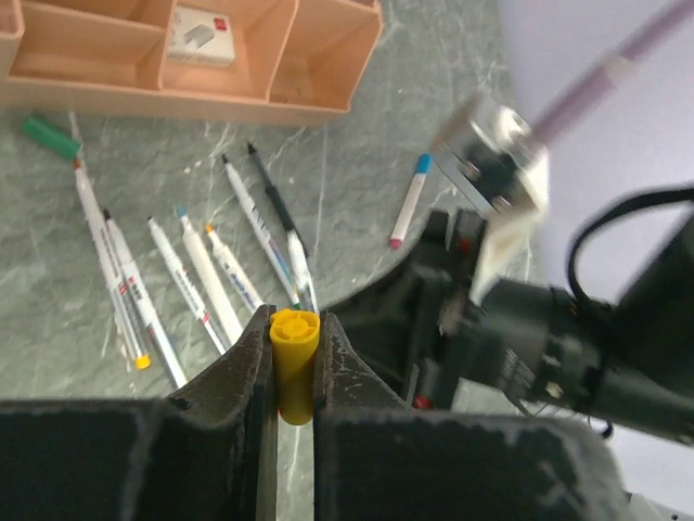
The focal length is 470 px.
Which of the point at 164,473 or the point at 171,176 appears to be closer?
the point at 164,473

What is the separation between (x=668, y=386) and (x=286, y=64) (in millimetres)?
352

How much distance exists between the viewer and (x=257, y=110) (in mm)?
340

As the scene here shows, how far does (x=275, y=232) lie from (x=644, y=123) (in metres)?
0.545

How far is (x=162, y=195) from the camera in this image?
31.6 centimetres

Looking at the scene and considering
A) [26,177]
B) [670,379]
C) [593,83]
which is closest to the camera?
[593,83]

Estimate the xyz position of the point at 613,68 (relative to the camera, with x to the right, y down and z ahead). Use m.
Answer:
(0.085, -0.061, 0.154)

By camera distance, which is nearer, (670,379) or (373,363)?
(670,379)

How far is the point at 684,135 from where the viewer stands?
0.610 metres

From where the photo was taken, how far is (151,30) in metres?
0.258

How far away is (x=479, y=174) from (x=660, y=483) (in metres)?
0.760

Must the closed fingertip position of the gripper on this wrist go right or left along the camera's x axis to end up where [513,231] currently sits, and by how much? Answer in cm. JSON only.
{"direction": "right", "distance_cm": 7.9}

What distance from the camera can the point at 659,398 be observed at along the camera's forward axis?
0.204 meters

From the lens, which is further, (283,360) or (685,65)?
(685,65)

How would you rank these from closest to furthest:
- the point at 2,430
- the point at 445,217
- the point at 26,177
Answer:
the point at 2,430 < the point at 445,217 < the point at 26,177

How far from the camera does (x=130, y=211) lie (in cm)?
30.0

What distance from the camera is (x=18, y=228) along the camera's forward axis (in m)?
0.255

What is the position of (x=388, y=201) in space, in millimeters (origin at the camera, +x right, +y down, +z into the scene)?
(42, -60, 479)

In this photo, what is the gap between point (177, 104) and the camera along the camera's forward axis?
0.301m

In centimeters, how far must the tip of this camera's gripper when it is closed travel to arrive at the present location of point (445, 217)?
11.2

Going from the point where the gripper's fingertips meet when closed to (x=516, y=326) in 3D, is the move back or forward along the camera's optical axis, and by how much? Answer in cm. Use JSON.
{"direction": "forward", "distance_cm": 6.6}

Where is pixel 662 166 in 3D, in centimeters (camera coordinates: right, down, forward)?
(41.4, -12.3, 63.2)

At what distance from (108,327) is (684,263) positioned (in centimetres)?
29.1

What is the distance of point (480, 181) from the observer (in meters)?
0.183

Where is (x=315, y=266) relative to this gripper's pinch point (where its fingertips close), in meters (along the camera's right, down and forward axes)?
(-0.014, -0.013, 0.256)

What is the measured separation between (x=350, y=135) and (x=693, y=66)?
46.2 centimetres

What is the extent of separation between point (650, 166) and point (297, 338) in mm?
691
